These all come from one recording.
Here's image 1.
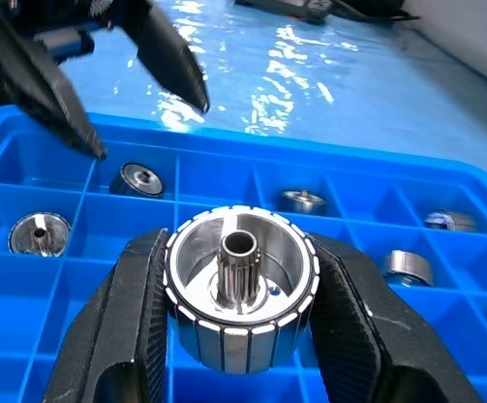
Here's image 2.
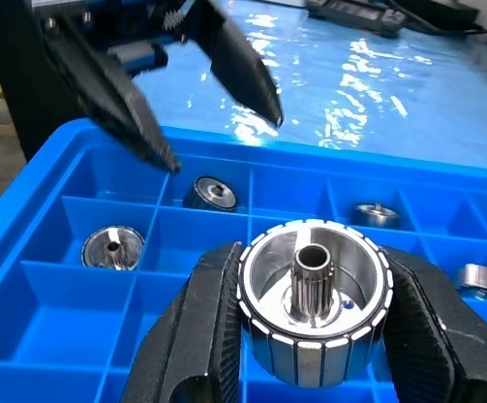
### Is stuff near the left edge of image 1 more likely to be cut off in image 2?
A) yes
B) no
B

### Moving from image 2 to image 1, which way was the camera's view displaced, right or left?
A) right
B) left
A

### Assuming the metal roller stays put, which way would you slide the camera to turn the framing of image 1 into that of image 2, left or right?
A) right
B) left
B

